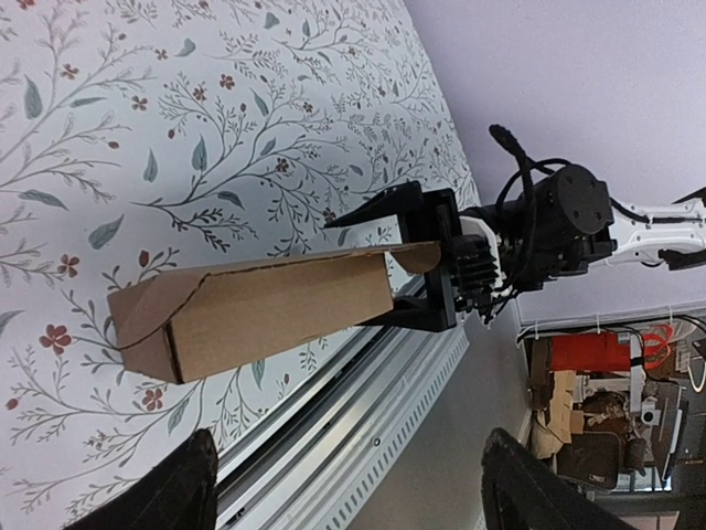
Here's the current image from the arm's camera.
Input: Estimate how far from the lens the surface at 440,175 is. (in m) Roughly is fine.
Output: 0.63
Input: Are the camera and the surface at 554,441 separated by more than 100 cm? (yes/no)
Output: Yes
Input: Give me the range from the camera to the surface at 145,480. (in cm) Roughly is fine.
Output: 6
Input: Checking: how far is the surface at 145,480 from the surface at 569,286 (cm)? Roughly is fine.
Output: 89
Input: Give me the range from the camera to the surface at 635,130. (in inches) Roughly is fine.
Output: 22
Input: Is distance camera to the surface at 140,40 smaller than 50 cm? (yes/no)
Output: Yes
